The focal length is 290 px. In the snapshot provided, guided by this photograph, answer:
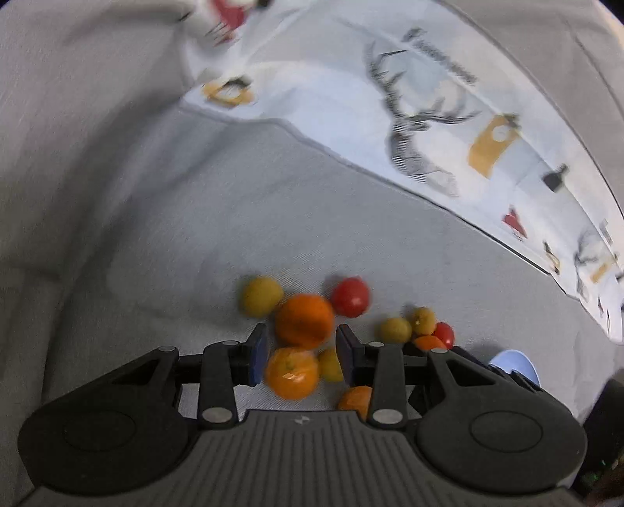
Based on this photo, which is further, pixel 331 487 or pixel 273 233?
pixel 273 233

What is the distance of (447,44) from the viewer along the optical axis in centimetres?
26.5

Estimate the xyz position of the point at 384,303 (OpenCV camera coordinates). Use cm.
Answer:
(7.1, 3.8, 25.2)

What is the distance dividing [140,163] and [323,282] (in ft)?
0.61

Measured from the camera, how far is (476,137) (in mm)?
370

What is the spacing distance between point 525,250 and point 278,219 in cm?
42.1

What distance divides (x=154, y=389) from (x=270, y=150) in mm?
233

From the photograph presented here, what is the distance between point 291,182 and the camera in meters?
0.25

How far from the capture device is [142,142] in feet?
0.68

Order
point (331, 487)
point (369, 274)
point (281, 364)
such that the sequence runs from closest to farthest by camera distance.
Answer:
1. point (331, 487)
2. point (281, 364)
3. point (369, 274)

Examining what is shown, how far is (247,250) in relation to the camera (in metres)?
0.22

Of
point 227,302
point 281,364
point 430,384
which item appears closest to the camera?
point 430,384

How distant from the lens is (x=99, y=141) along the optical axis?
123 millimetres

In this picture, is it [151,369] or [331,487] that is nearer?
[331,487]

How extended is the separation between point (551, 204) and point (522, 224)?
0.11 m

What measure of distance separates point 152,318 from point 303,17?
0.36 m

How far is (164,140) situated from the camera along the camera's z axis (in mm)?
225

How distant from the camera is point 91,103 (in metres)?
0.10

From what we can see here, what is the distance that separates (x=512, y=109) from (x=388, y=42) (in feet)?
0.72

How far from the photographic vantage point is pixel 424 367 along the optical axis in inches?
3.47

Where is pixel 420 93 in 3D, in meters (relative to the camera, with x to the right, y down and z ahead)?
(0.164, -0.239, 0.339)

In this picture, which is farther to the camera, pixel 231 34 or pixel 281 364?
pixel 231 34

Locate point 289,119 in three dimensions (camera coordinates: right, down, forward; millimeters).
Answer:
(-16, -145, 272)
